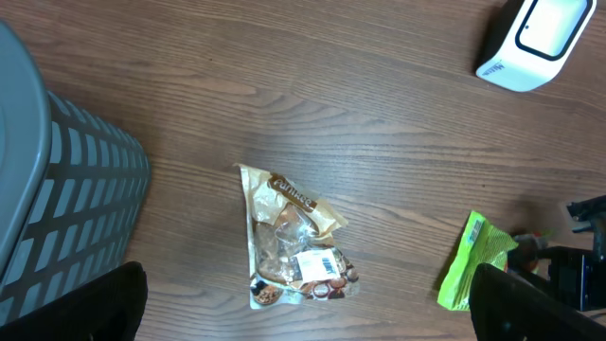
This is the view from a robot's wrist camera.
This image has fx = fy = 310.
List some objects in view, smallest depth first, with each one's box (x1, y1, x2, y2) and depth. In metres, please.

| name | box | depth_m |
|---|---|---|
| gray plastic basket | [0, 22, 151, 326] | 0.215 |
| brown snack bag | [238, 165, 359, 309] | 0.393 |
| green snack packet | [437, 211, 518, 311] | 0.450 |

